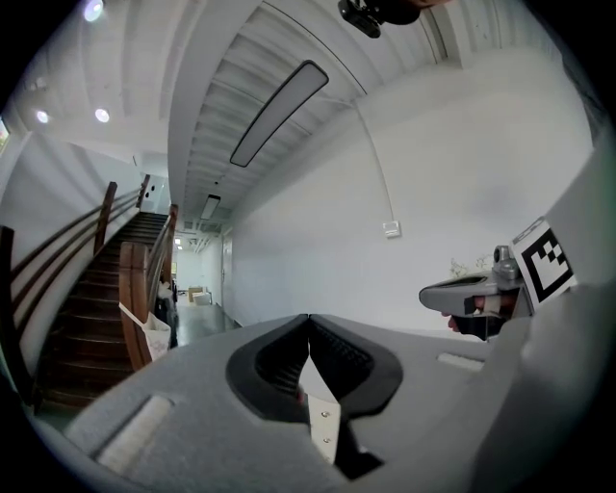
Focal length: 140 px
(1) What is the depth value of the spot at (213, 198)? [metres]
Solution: Approximately 1.98 m.
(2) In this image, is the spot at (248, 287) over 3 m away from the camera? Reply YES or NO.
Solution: NO.
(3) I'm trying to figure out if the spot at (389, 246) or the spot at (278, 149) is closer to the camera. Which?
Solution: The spot at (389, 246).
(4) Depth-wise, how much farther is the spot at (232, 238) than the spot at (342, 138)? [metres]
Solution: Approximately 1.90 m.
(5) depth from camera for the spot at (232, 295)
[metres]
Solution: Approximately 2.77 m.
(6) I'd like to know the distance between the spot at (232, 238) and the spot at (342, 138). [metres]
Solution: Approximately 2.83 m.
